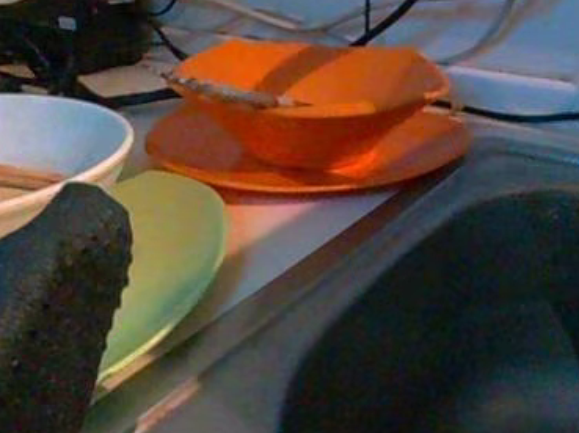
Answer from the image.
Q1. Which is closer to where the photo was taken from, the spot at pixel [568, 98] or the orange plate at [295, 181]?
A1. The orange plate at [295, 181].

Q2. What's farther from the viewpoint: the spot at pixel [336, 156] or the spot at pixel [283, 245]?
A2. The spot at pixel [336, 156].

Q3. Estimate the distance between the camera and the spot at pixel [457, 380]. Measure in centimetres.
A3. 40.8 centimeters.

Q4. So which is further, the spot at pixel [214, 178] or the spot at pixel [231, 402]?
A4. The spot at pixel [214, 178].

